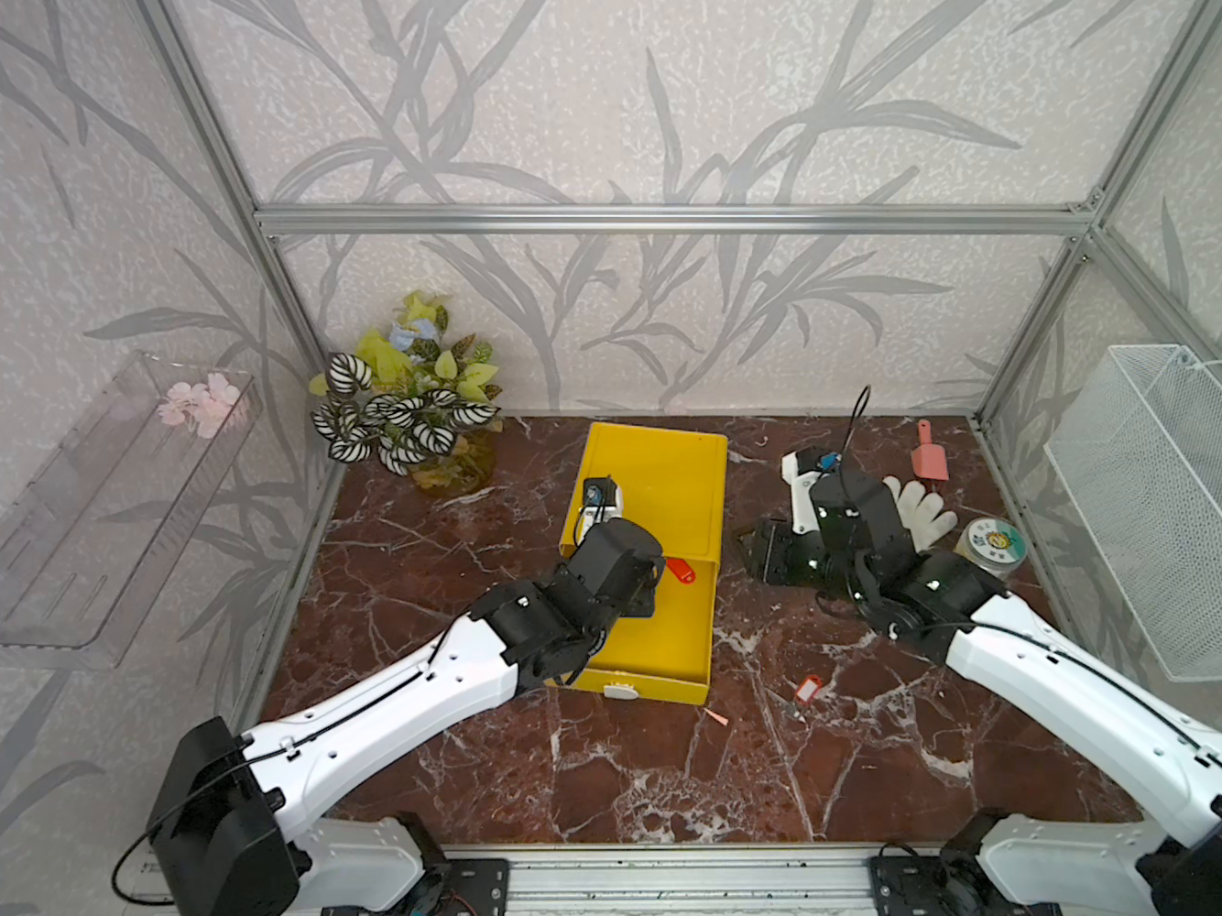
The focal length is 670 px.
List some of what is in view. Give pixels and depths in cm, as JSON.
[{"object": "pink plastic scoop", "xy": [931, 463], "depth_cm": 113.2}]
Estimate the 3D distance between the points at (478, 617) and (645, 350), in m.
0.730
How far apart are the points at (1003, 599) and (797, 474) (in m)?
0.233
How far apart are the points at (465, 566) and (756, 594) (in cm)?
44.2
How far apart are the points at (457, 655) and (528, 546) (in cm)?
55.9
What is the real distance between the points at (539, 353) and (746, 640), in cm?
59.3
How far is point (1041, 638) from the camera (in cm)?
49.7
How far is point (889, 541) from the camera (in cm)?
57.5
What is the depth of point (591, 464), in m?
0.869
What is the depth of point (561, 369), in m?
1.201
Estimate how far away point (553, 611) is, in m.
0.565
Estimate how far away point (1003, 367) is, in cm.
117.9
